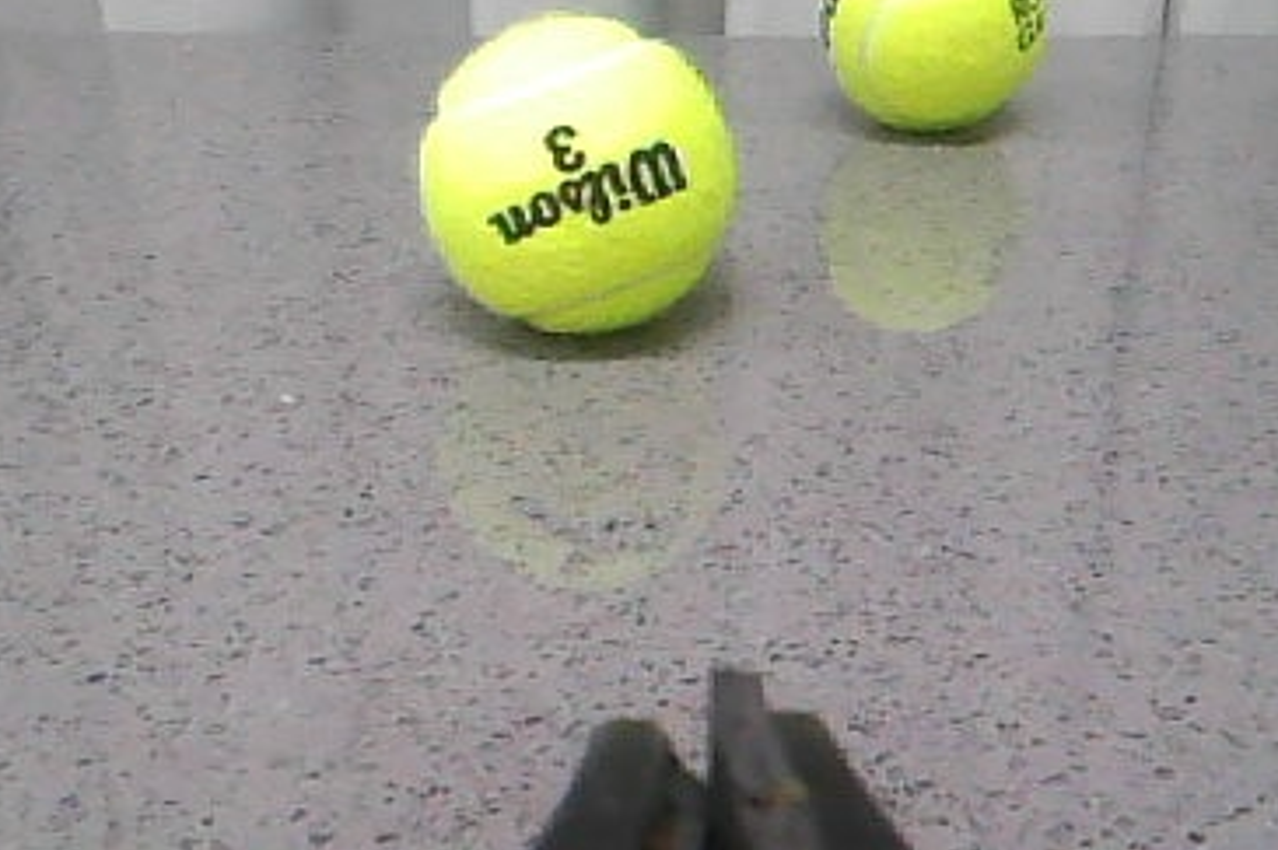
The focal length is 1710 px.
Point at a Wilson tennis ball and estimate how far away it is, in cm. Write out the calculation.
Pixel: (575, 159)
Edges: (421, 173), (737, 173)
Size in pixels = 737 - 421 = 316 px
Actual size ≈ 6.9 cm
Distance from the camera = focal length * actual size / size in pixels = 1710 * 6.9 / 316 = 37.3 cm
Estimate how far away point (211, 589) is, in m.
0.297
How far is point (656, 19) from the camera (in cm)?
66.4
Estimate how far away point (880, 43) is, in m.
0.508
